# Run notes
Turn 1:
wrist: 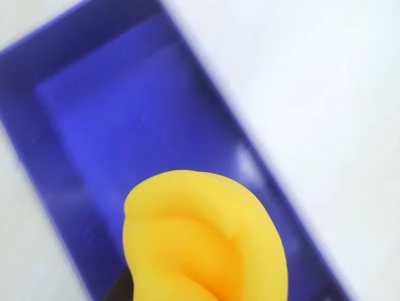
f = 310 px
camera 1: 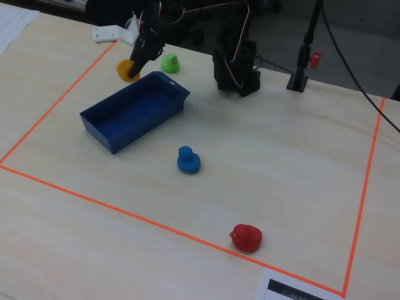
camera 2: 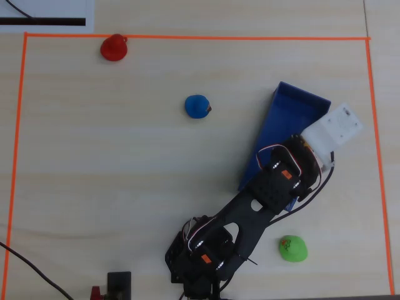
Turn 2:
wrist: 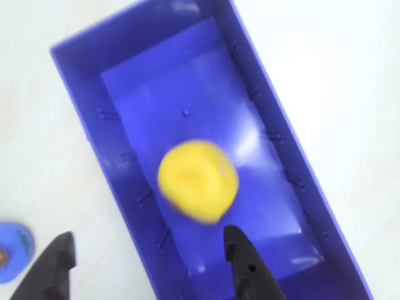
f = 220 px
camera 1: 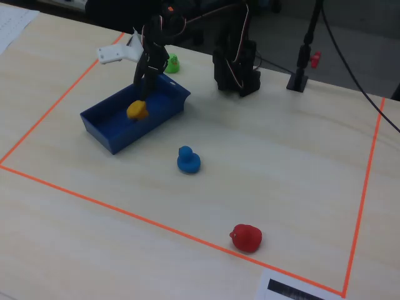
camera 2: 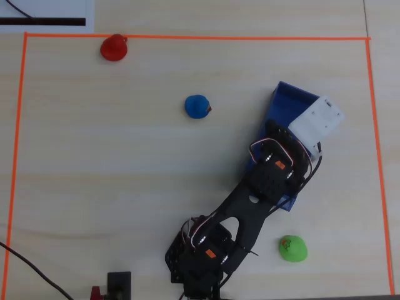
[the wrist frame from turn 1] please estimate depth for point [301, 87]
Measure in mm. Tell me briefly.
Roughly 241 mm from the viewpoint.

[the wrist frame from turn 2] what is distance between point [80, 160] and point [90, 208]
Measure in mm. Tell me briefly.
Somewhere around 56 mm.

